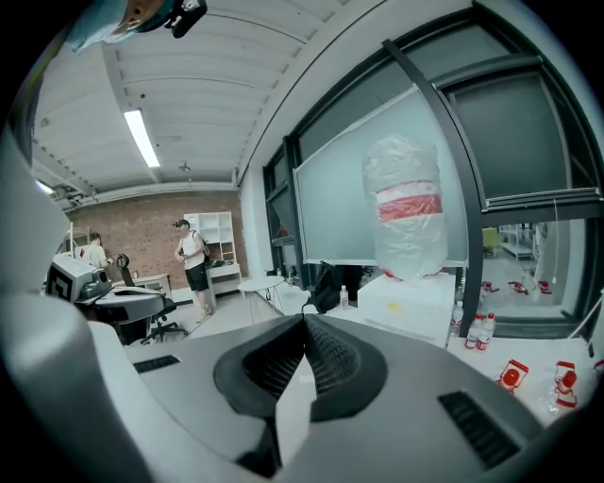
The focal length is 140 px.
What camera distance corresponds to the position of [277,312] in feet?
6.95

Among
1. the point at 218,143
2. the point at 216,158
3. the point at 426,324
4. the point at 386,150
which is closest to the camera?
the point at 426,324

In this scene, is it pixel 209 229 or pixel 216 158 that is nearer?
pixel 216 158

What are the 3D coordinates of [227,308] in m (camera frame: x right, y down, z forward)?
(-1.502, 1.236, 2.397)

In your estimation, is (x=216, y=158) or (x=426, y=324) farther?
(x=216, y=158)

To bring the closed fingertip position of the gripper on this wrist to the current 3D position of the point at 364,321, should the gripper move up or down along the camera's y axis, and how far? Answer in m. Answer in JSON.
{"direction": "down", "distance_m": 0.253}

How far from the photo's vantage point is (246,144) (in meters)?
2.28

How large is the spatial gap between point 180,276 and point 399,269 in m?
3.84

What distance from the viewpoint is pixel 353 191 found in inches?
49.52

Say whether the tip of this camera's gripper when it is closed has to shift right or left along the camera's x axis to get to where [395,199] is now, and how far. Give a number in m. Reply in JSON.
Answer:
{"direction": "right", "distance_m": 0.279}

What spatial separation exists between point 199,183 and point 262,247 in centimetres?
212.9

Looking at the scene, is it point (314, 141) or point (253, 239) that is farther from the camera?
point (253, 239)

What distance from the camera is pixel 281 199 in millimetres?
2442

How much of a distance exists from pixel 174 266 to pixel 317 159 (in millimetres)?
3552

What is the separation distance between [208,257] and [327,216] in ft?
7.83

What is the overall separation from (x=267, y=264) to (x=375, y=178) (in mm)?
2571

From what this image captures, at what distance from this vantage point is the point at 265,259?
2696 mm

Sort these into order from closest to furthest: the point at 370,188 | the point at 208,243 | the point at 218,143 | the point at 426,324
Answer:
the point at 426,324 < the point at 370,188 < the point at 218,143 < the point at 208,243

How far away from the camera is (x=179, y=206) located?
2600 millimetres

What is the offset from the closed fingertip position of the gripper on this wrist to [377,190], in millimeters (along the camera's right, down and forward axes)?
(241, -228, 318)

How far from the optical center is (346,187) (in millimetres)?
1304

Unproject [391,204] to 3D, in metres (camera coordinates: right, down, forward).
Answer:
(0.263, -0.122, 0.399)

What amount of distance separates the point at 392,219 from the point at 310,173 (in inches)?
61.05

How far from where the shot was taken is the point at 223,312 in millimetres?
2206

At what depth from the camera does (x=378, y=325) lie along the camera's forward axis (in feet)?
1.47

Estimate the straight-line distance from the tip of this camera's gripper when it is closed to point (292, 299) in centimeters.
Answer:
175.1

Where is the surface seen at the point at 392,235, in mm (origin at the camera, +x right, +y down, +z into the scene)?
(272, -26, 415)
